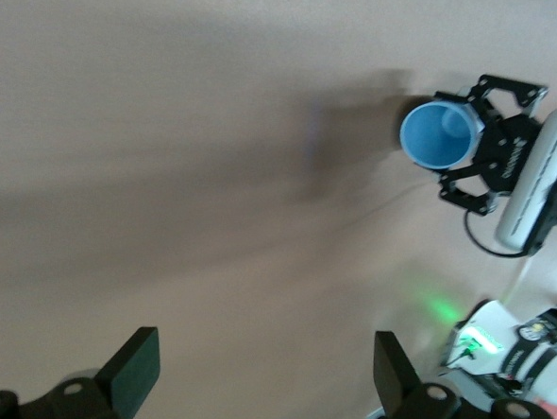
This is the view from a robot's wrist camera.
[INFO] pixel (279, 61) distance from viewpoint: 33.9cm
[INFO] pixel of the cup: (439, 135)
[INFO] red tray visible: N
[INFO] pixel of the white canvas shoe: not in view
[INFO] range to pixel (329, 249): 49.4cm
